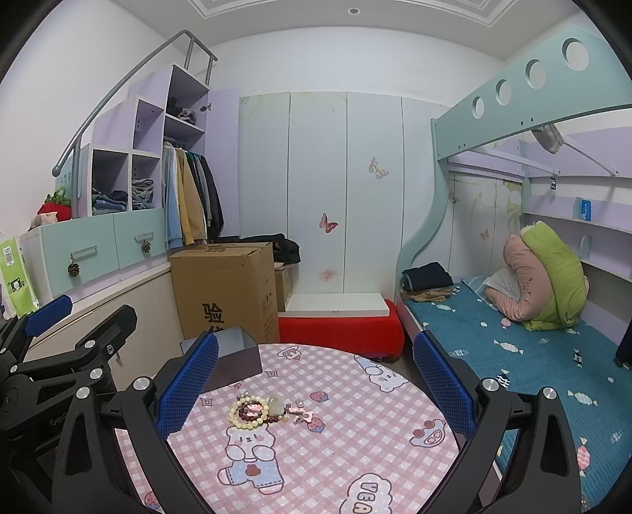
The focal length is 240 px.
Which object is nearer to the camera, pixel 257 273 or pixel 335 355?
pixel 335 355

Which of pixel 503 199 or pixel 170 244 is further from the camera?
pixel 503 199

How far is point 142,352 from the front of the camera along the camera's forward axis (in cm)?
79.3

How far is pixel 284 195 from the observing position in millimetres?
1614

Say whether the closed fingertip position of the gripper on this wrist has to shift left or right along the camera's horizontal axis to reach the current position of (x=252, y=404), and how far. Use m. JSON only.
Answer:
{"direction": "left", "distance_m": 0.110}

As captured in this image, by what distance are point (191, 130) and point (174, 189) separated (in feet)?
1.89

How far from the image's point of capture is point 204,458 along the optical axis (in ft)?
0.77

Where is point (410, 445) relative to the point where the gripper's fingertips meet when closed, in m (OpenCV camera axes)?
(0.131, 0.219, 0.129)

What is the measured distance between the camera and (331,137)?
1.50 meters

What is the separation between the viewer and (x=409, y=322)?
4.412 feet

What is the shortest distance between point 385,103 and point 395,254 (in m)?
1.10

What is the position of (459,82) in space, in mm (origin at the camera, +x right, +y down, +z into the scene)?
(1150, -1474, 1307)

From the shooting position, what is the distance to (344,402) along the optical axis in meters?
0.36

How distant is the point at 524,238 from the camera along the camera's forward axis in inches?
42.93

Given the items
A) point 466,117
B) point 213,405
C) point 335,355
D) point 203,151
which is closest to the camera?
point 213,405

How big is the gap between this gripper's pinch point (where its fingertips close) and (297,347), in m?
0.44

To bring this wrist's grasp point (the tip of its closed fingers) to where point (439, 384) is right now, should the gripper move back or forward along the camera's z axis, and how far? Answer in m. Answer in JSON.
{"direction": "back", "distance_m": 0.052}

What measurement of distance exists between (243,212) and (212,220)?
264mm

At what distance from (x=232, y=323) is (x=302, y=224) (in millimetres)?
860

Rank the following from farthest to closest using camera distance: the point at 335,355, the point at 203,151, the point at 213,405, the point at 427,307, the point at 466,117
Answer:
the point at 203,151
the point at 427,307
the point at 466,117
the point at 335,355
the point at 213,405

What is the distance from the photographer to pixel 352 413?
0.34 meters

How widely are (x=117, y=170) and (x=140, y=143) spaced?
1.073 feet

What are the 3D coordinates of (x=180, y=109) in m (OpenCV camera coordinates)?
(-0.878, -1.001, 1.154)

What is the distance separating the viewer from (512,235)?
123.0 cm

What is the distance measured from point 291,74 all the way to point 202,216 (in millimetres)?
1228

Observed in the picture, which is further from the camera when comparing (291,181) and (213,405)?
(291,181)

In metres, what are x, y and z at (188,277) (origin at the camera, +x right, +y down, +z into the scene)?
(-0.591, 0.058, 1.015)
